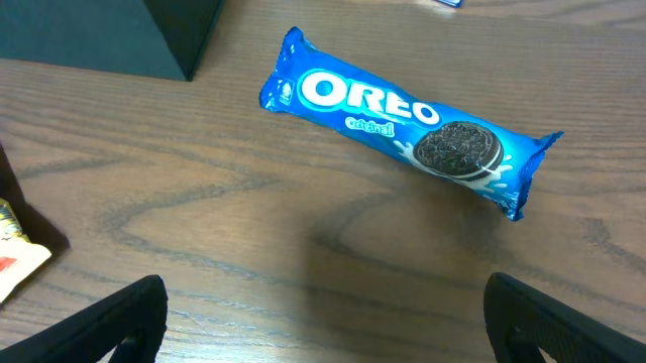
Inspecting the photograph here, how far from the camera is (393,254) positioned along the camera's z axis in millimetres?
202

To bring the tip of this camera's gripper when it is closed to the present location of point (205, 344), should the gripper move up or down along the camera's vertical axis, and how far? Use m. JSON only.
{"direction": "down", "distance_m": 0.057}

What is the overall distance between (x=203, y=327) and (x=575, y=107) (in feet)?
0.985

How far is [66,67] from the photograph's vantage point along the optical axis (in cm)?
26.1

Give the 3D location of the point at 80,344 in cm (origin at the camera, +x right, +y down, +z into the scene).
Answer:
(-4.9, 3.4, 6.7)

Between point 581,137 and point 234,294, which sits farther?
point 581,137

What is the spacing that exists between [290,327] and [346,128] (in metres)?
0.124

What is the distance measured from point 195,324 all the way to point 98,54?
20.6cm

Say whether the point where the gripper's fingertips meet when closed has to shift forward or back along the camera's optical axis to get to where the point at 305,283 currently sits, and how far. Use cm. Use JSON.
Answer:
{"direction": "forward", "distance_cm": 10.1}

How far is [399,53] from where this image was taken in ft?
0.873

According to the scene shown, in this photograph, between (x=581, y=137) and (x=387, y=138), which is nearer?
(x=387, y=138)

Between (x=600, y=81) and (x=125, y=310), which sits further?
(x=600, y=81)

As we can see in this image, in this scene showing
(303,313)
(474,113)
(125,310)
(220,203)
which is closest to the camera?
(125,310)

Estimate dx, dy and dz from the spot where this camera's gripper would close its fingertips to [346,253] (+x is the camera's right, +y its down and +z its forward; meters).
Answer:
(0.017, 0.011, 0.108)

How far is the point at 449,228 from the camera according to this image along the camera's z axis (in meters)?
0.208

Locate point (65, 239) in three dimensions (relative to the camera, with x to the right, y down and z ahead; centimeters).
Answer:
(-16.2, 3.8, 20.6)

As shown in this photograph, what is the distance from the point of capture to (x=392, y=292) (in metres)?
0.193

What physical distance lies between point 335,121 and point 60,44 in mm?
212

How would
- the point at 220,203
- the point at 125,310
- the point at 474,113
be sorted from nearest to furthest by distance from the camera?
the point at 125,310 → the point at 220,203 → the point at 474,113

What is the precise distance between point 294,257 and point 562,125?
0.216m

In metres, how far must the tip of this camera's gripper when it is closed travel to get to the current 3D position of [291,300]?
0.105

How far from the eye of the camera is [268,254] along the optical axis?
20.2 centimetres

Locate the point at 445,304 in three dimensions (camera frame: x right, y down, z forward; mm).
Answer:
(73, 73, 190)

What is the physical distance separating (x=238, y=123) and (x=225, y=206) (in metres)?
0.064

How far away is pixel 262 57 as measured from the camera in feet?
0.867

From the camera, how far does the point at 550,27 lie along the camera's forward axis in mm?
277

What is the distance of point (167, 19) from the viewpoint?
0.213 meters
